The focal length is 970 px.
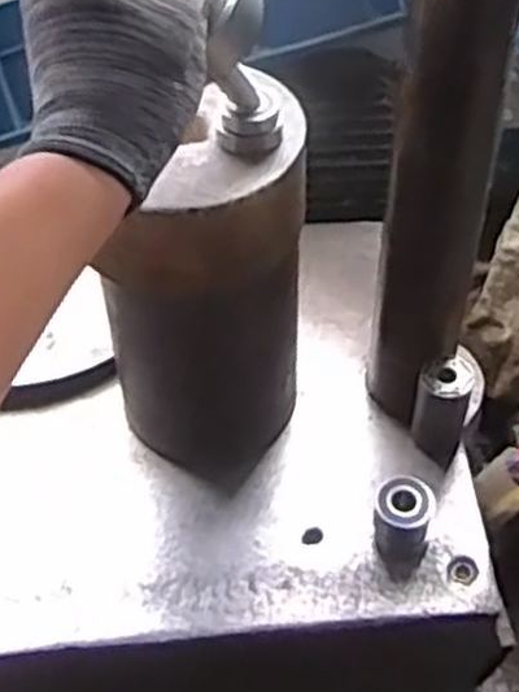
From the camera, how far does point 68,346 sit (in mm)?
764

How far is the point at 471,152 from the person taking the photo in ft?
1.840

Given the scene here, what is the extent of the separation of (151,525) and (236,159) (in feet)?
0.902

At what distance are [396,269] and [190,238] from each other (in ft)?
0.541

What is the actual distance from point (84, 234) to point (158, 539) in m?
0.322

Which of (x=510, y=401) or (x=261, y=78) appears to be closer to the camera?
(x=261, y=78)

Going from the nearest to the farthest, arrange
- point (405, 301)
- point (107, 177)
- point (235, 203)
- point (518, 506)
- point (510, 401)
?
point (107, 177)
point (235, 203)
point (405, 301)
point (518, 506)
point (510, 401)

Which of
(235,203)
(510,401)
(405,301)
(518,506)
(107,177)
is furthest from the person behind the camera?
(510,401)

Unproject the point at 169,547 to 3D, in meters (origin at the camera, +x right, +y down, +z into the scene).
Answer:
(-0.060, 0.134, 0.680)

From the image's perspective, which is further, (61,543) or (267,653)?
(267,653)

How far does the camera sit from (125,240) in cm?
55.5

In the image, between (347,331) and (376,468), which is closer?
(376,468)

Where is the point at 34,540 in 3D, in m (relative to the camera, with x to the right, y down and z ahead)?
(-0.151, 0.129, 0.685)

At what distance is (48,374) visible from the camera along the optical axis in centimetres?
74.8

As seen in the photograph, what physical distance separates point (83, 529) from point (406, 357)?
0.252 m

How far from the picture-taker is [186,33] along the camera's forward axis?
16.66 inches

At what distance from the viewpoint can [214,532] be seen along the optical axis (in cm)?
68.5

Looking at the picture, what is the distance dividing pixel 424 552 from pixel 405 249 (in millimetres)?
207

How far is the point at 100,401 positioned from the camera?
29.88 inches

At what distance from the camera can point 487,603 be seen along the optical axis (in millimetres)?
647

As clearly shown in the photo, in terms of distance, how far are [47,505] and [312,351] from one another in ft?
0.765

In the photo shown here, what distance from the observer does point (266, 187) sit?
1.761 ft

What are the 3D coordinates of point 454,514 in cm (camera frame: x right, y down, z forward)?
(13.7, 11.7, 68.5)
